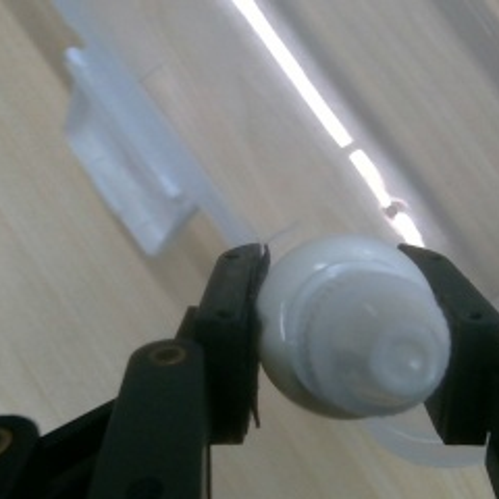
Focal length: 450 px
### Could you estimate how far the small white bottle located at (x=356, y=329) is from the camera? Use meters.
Roughly 0.070 meters from the viewpoint.

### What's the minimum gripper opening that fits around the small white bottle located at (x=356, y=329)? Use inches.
It measures about 1.2 inches.

